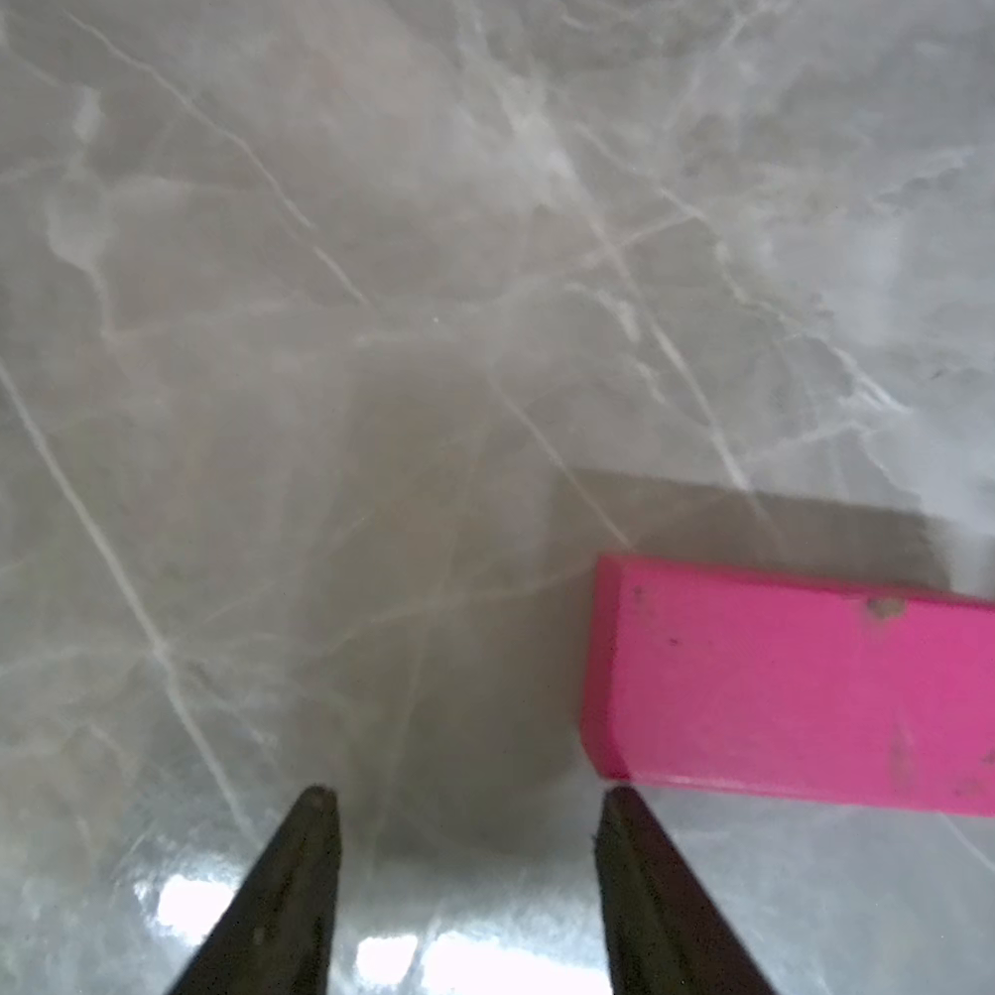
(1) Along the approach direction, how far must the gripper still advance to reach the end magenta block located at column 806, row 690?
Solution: about 8 mm
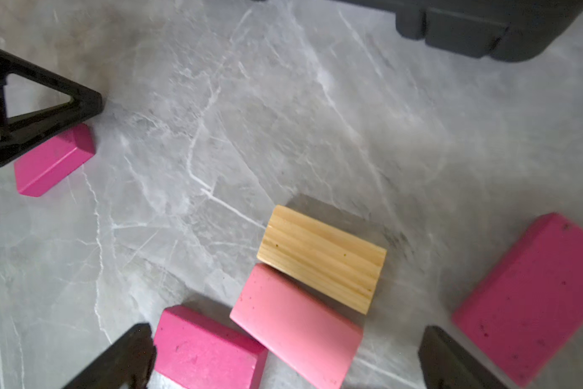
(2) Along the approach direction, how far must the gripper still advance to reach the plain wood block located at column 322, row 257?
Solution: about 48 mm
